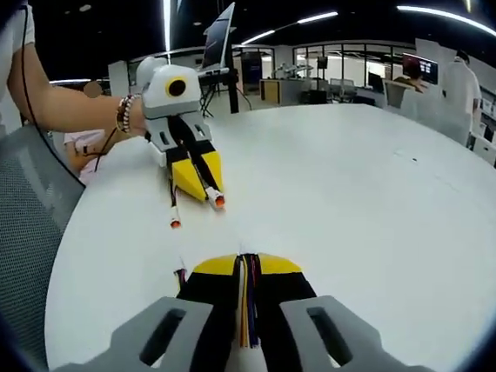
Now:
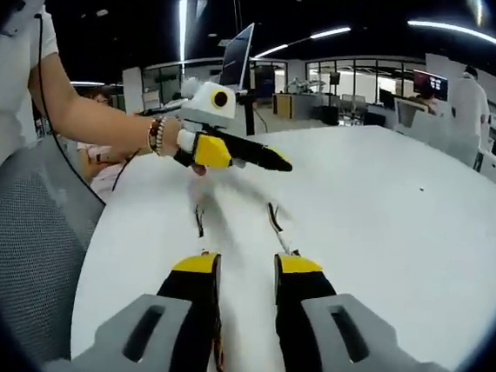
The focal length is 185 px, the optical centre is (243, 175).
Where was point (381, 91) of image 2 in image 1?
[370, 75]
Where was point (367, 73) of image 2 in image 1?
[356, 58]
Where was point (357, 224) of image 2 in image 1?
[346, 189]
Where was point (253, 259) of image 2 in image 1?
[228, 226]
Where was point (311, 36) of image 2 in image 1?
[298, 21]
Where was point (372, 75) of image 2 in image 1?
[361, 59]
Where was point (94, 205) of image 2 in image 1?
[74, 188]
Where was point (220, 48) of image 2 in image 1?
[204, 36]
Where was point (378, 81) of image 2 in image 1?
[367, 65]
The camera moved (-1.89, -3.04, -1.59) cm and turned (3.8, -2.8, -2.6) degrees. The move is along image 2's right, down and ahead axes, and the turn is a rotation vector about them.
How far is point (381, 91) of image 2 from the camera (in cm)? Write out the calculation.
Same point in image 1: (370, 75)
Lens distortion: too large to triangulate
Depth by eye ≈ 326.5 cm
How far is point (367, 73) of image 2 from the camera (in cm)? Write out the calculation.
Same point in image 1: (356, 58)
Lens distortion: too large to triangulate
Depth by eye ≈ 389.0 cm
